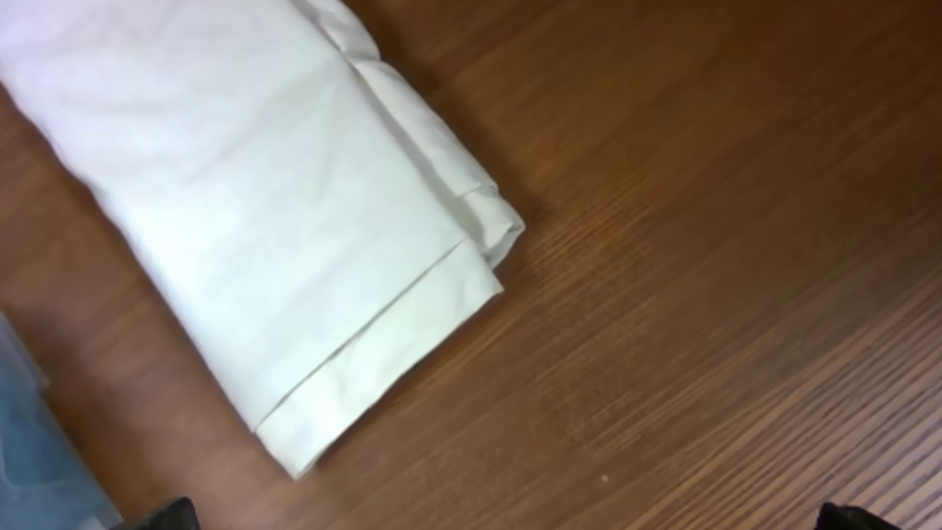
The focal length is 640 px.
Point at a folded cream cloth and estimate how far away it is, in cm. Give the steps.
Location: (247, 182)
Opposite edges: (128, 241), (373, 40)
Apparent size = √((373 - 128)² + (241 - 40)²) = 317 px
Actual size ≈ 17.3 cm
Depth = focal length · actual size / apparent size = 640 · 17.3 / 317 = 34.9 cm
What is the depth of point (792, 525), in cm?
32.3
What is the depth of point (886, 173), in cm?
34.7
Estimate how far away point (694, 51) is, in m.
0.368
